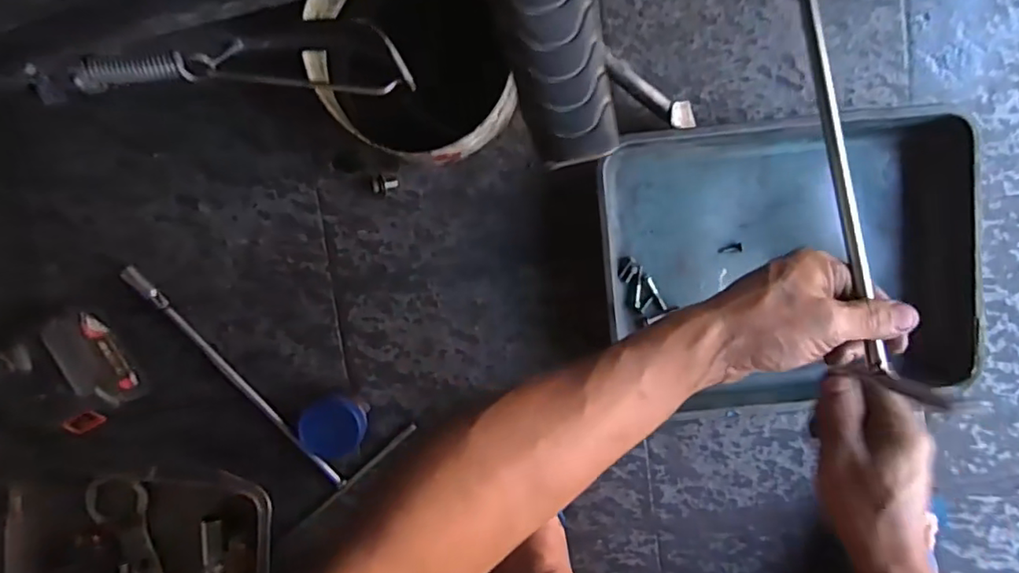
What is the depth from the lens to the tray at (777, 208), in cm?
56.7
